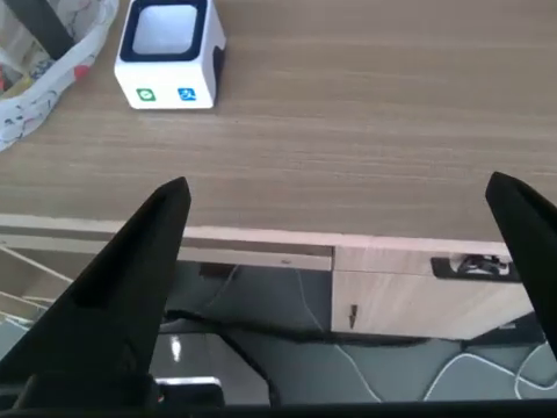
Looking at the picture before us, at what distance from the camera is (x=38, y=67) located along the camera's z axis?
491 mm

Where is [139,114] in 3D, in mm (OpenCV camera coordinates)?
(-159, -109, 448)

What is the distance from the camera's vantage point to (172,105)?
1.422 ft

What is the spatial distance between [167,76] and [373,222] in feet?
0.849

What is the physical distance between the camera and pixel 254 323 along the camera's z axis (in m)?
1.035

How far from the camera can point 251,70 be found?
0.465 m

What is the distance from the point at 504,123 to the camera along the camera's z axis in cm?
40.0

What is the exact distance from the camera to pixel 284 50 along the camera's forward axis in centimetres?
47.7

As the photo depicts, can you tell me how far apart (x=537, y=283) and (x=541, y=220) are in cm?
1.6

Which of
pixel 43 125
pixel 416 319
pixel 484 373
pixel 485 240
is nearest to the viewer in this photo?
pixel 485 240

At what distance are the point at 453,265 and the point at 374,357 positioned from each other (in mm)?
698

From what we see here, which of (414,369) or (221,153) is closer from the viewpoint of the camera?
(221,153)

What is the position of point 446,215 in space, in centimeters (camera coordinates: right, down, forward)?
(16.4, 0.6, 35.9)

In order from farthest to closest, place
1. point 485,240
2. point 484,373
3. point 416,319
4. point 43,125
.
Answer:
point 484,373 → point 416,319 → point 43,125 → point 485,240

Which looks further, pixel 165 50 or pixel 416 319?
pixel 416 319

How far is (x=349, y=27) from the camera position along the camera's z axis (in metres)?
0.489

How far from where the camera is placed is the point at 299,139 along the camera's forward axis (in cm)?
41.1

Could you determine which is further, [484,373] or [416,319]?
[484,373]

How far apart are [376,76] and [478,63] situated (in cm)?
12.7

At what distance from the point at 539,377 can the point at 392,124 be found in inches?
39.50

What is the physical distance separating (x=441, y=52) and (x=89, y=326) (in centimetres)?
49.8

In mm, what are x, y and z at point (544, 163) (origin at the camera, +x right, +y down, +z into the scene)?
(280, -48, 376)

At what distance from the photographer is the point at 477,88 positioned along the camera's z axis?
0.424m
